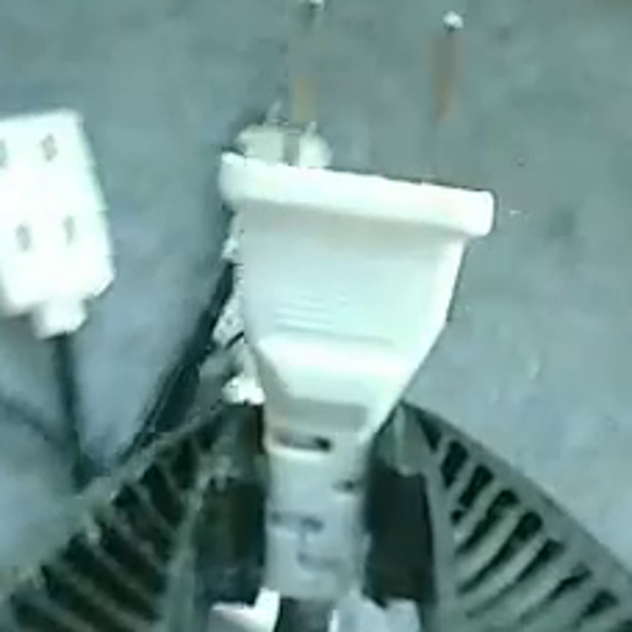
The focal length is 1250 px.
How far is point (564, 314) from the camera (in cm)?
40.0
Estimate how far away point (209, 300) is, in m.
0.35
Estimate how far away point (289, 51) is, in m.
0.38
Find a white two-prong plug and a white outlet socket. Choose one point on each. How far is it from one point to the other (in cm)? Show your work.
White two-prong plug: pixel (345, 253), depth: about 11.4 cm
White outlet socket: pixel (34, 212), depth: about 31.8 cm
Difference in the image plane: about 8.9 cm
Depth difference = 31.8 - 11.4 = 20.4 cm
Straight-line distance = sqrt(difference in the image plane^2 + depth difference^2) = sqrt(8.9^2 + 20.4^2) = 22.3 cm
